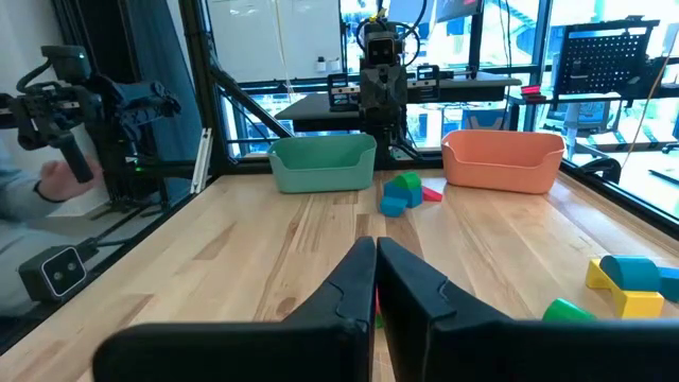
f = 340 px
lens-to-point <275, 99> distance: 3096 millimetres
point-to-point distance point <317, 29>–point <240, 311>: 2785 millimetres
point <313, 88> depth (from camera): 2888 millimetres
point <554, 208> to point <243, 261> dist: 469 millimetres
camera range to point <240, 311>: 353 millimetres
